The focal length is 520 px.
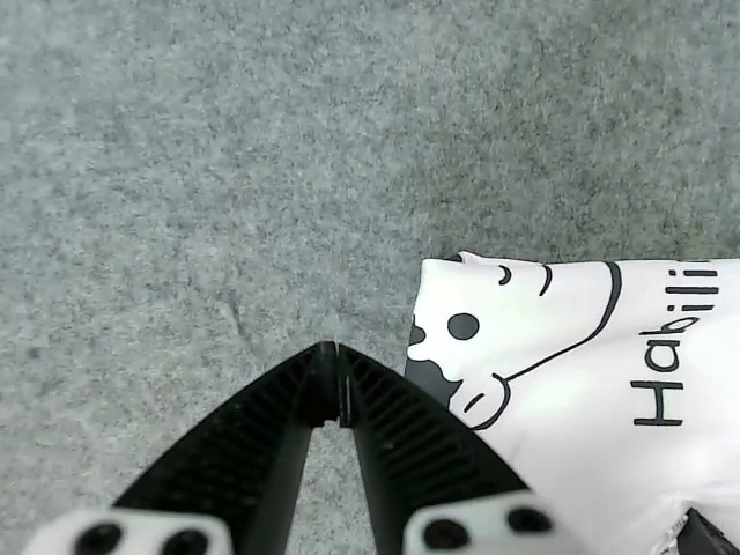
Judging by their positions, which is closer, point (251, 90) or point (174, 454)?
point (174, 454)

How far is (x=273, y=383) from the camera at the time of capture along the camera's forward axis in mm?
114

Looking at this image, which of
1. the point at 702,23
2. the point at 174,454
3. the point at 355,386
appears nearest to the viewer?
the point at 174,454

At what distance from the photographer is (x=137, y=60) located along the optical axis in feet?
0.652

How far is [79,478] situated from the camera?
209 mm

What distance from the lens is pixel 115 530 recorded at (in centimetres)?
7.3

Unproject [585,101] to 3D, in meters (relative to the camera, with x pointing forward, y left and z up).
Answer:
(0.202, -0.087, 0.065)

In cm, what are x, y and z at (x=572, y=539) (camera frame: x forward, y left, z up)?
(7.4, -3.0, -3.7)

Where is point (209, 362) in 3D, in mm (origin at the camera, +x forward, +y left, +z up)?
(206, 58, -36)

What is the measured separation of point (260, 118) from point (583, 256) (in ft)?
0.446

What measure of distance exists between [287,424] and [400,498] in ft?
0.092

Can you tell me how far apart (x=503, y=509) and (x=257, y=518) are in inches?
1.44

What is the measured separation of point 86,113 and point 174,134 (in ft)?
0.111

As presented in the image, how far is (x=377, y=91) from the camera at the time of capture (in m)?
0.201

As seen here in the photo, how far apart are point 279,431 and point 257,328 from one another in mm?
110

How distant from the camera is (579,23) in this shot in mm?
199

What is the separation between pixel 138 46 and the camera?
19.8 cm

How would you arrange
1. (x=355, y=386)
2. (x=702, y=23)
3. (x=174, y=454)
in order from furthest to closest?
(x=702, y=23)
(x=355, y=386)
(x=174, y=454)

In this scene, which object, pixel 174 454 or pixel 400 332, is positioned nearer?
pixel 174 454

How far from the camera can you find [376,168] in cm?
20.3

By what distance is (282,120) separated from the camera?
0.201 m

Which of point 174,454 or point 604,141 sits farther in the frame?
point 604,141

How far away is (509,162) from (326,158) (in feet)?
0.231
